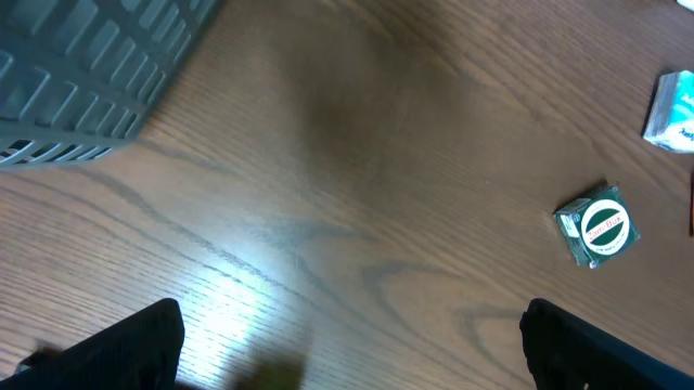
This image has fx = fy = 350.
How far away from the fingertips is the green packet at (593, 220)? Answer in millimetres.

354

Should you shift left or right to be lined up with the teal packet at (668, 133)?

right

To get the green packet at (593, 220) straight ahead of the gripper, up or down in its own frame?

down

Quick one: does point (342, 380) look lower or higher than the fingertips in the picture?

lower

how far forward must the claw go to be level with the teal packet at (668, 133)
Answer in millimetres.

279

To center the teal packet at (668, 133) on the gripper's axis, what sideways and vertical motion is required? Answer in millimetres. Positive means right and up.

[327, -28]

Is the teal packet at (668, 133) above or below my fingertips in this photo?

above

